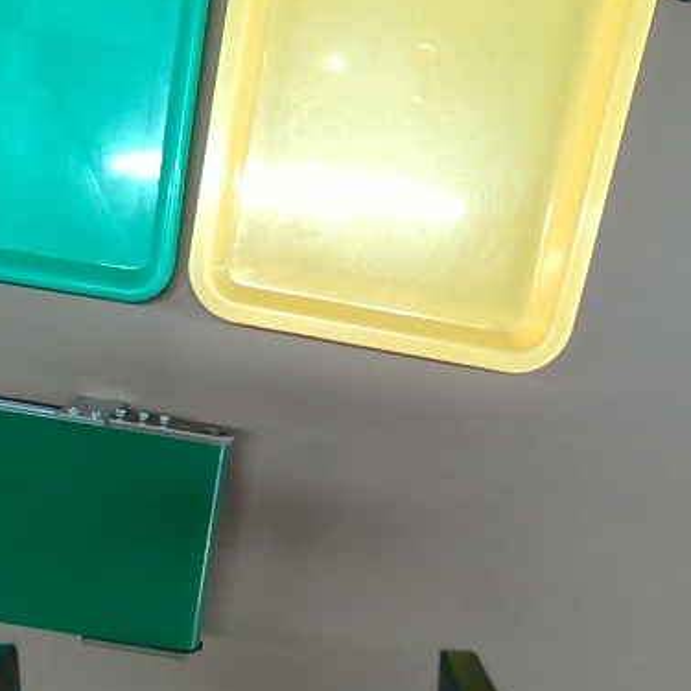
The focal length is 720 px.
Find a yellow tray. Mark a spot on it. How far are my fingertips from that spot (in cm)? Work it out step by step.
Where the fingertips would meet: at (236, 668), depth ≈ 16.4 cm
Yellow tray: at (415, 124), depth ≈ 48.4 cm
Forward = object depth - fingertip depth = 48.4 - 16.4 = 32.0 cm
Right of the fingertips ≈ 10.1 cm
Down from the fingertips ≈ -25.3 cm
Straight-line distance = √(forward² + right² + down²) = √(32.0² + 10.1² + (-25.3)²) = 42.0 cm
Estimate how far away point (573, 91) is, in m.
0.477
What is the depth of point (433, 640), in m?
0.562
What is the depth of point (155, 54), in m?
0.479
